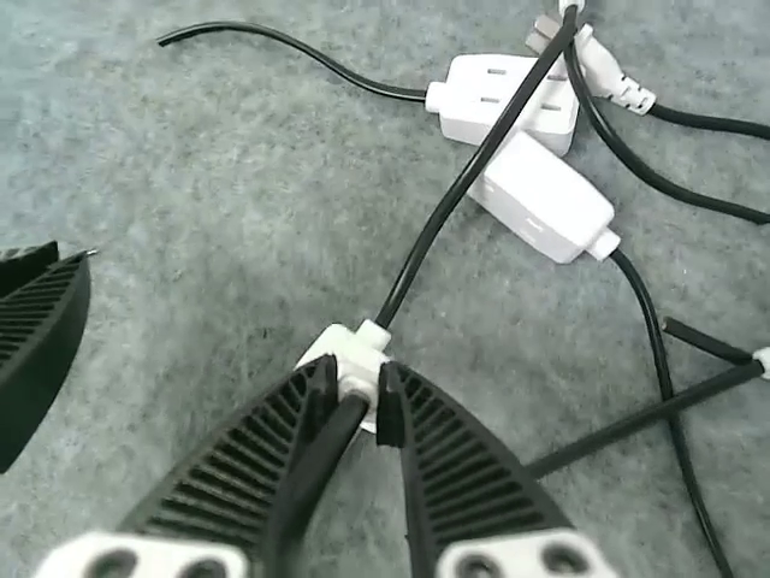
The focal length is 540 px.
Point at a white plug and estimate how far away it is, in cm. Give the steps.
Location: (527, 187)
Edge pixels: (492, 161), (610, 252)
Size in the image = sqrt((610 - 492)^2 + (252 - 161)^2) = 149 px
Actual size: about 5.1 cm
Distance = focal length * actual size / size in the image = 540 * 5.1 / 149 = 18.5 cm
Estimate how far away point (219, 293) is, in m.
0.218
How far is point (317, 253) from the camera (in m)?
0.216
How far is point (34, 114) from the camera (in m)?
0.247
